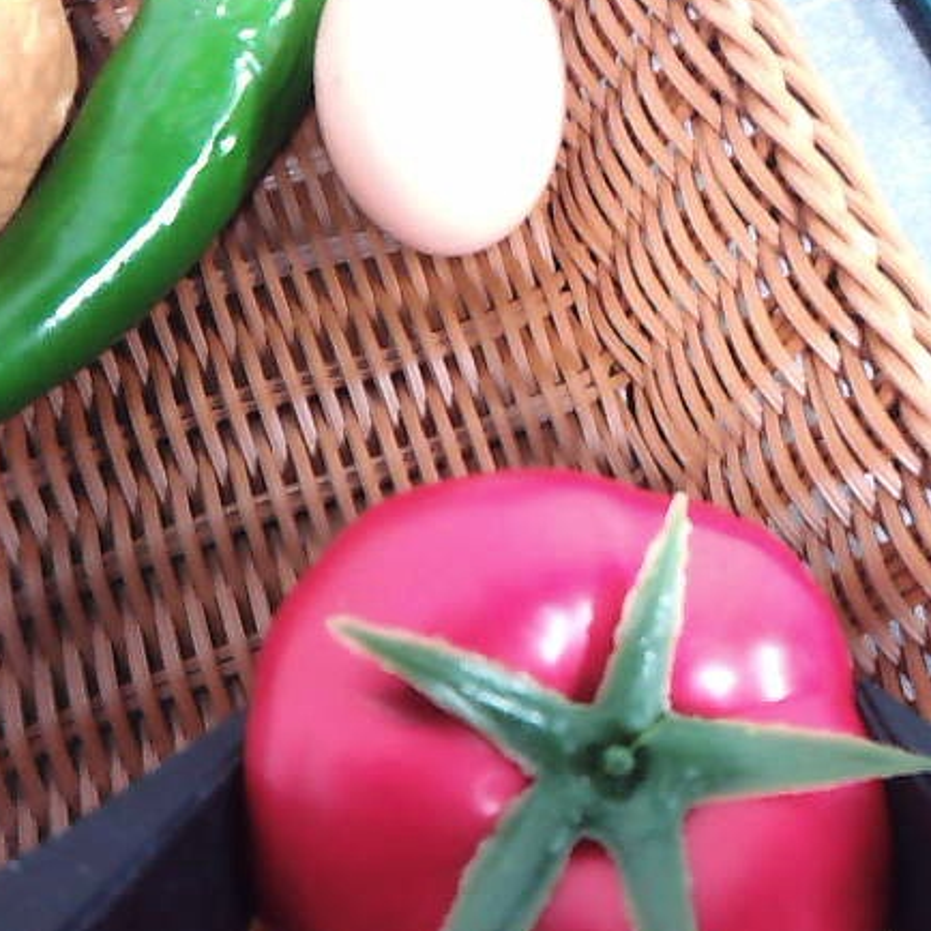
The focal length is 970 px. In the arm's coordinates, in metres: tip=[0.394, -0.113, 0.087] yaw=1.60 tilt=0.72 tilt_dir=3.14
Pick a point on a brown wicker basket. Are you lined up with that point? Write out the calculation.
Brown wicker basket: pixel (711, 320)
Going straight down, the gripper lands at: (579, 717)
Error right in the image ≈ 0.024 m
Error up in the image ≈ 0.069 m
Image right, in the arm's axes = (cos(yaw), sin(yaw)) = (cos(1.60), sin(1.60)) = (-0.029, 1.000)
Image up, in the arm's axes = (-sin(yaw), cos(yaw)) = (-1.000, -0.029)
Move = error right × image right + error up × image up = 0.024 × (-0.029, 1.000) + 0.069 × (-1.000, -0.029) = (-0.070, 0.022) m
Target = tip + move = (0.394, -0.113) + (-0.070, 0.022) = (0.324, -0.091) m
Length of the move = √((-0.070)² + 0.022²) = 0.073 m
Lined up (within 0.02 m)? 0.073 ≥ 0.02, so no
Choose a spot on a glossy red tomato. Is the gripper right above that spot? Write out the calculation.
Glossy red tomato: pixel (376, 792)
Going straight down, the gripper lands at: (579, 717)
Error right in the image ≈ -0.019 m
Error up in the image ≈ -0.010 m
Image right, in the arm's axes = (cos(yaw), sin(yaw)) = (cos(1.60), sin(1.60)) = (-0.029, 1.000)
Image up, in the arm's axes = (-sin(yaw), cos(yaw)) = (-1.000, -0.029)
Move = error right × image right + error up × image up = -0.019 × (-0.029, 1.000) + (-0.010) × (-1.000, -0.029) = (0.011, -0.019) m
Target = tip + move = (0.394, -0.113) + (0.011, -0.019) = (0.405, -0.132) m
Length of the move = √(0.011² + (-0.019)²) = 0.022 m
Lined up (within 0.02 m)? 0.022 ≥ 0.02, so no
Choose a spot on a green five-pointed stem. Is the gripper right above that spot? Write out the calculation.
Green five-pointed stem: pixel (621, 766)
Going straight down, the gripper lands at: (579, 717)
Error right in the image ≈ 0.003 m
Error up in the image ≈ -0.008 m
Image right, in the arm's axes = (cos(yaw), sin(yaw)) = (cos(1.60), sin(1.60)) = (-0.029, 1.000)
Image up, in the arm's axes = (-sin(yaw), cos(yaw)) = (-1.000, -0.029)
Move = error right × image right + error up × image up = 0.003 × (-0.029, 1.000) + (-0.008) × (-1.000, -0.029) = (0.008, 0.003) m
Target = tip + move = (0.394, -0.113) + (0.008, 0.003) = (0.402, -0.110) m
Length of the move = √(0.008² + 0.003²) = 0.009 m
Lined up (within 0.02 m)? 0.009 < 0.02, so yes
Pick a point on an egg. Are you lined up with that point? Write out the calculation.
Egg: pixel (438, 69)
Going straight down, the gripper lands at: (579, 717)
Error right in the image ≈ -0.023 m
Error up in the image ≈ 0.107 m
Image right, in the arm's axes = (cos(yaw), sin(yaw)) = (cos(1.60), sin(1.60)) = (-0.029, 1.000)
Image up, in the arm's axes = (-sin(yaw), cos(yaw)) = (-1.000, -0.029)
Move = error right × image right + error up × image up = -0.023 × (-0.029, 1.000) + 0.107 × (-1.000, -0.029) = (-0.106, -0.026) m
Target = tip + move = (0.394, -0.113) + (-0.106, -0.026) = (0.288, -0.139) m
Length of the move = √((-0.106)² + (-0.026)²) = 0.109 m
Lined up (within 0.02 m)? 0.109 ≥ 0.02, so no
